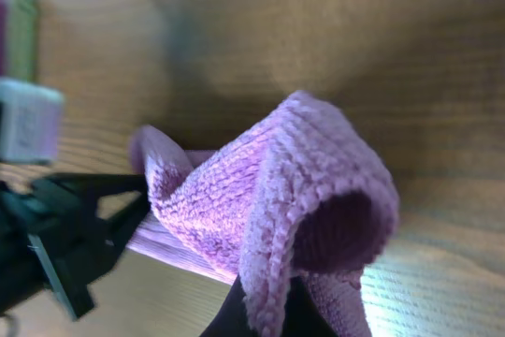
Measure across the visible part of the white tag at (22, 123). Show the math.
Real size: about 4.1 cm
Edges: (20, 162), (26, 82)
Size in pixels = sqrt((26 - 20)^2 + (162 - 82)^2) = 80 px
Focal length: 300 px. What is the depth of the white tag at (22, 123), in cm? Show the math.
Distance from the camera = focal length * real size / size in pixels = 300 * 4.1 / 80 = 15.4 cm
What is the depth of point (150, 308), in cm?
27.7
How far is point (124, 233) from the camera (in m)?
0.220
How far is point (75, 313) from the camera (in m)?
0.164
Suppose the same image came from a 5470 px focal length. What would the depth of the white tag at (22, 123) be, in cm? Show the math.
Distance from the camera = focal length * real size / size in pixels = 5470 * 4.1 / 80 = 280.3 cm
